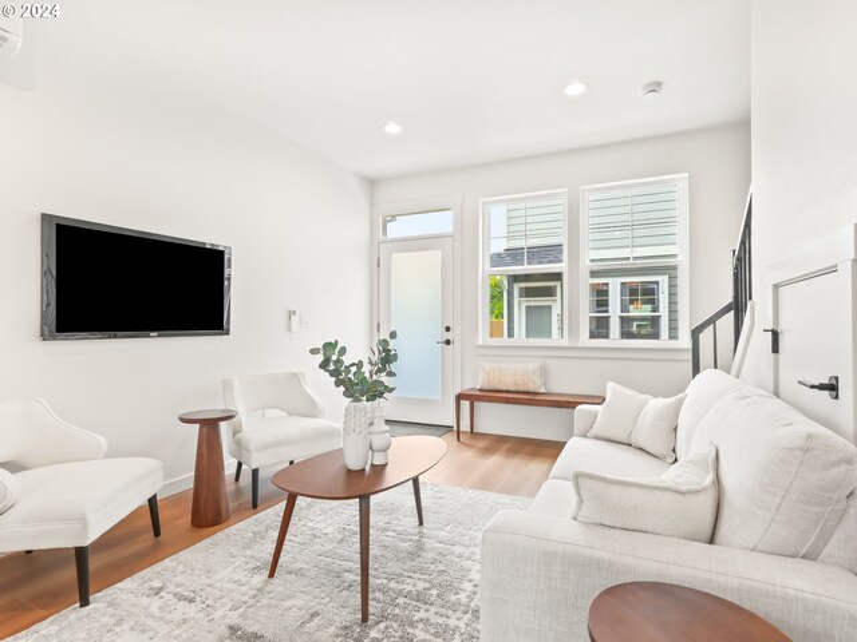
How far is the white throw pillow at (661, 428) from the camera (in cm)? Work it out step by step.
Endpoints: (681, 393), (668, 462)
Actual span: about 36.4 cm
Apparent span = sqrt((681 - 668)^2 + (462 - 393)^2) = 70 px
Focal length: about 460 px
Distance = focal length * actual span / apparent span = 460 * 36.4 / 70 = 239.2 cm
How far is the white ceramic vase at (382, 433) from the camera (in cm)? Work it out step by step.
Endpoints: (381, 402), (380, 465)
Actual span: about 30.4 cm
Apparent span = sqrt((381 - 380)^2 + (465 - 402)^2) = 63 px
Distance = focal length * actual span / apparent span = 460 * 30.4 / 63 = 222.0 cm
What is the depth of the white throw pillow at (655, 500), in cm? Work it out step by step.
Endpoints: (574, 493), (719, 493)
Actual span: about 36.3 cm
Apparent span = 719 - 574 = 145 px
Distance = focal length * actual span / apparent span = 460 * 36.3 / 145 = 115.2 cm
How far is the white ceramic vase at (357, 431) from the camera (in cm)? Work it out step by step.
Endpoints: (359, 401), (354, 471)
Actual span: about 32.3 cm
Apparent span = sqrt((359 - 354)^2 + (471 - 401)^2) = 70 px
Distance = focal length * actual span / apparent span = 460 * 32.3 / 70 = 212.3 cm
